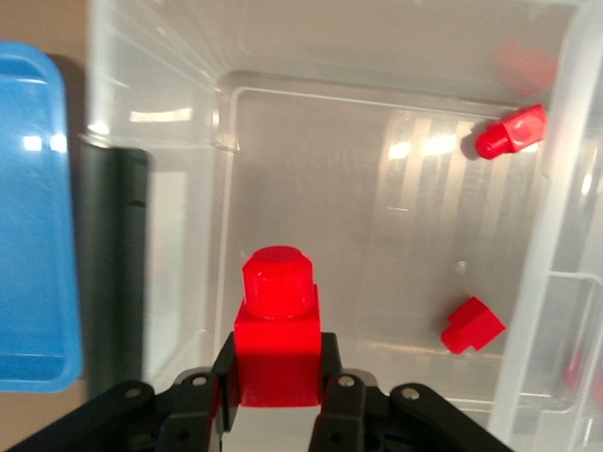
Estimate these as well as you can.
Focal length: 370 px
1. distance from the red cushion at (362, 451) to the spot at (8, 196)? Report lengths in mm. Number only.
red cushion not visible
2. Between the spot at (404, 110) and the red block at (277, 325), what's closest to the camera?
red block at (277, 325)
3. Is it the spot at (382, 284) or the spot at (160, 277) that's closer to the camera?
spot at (160, 277)
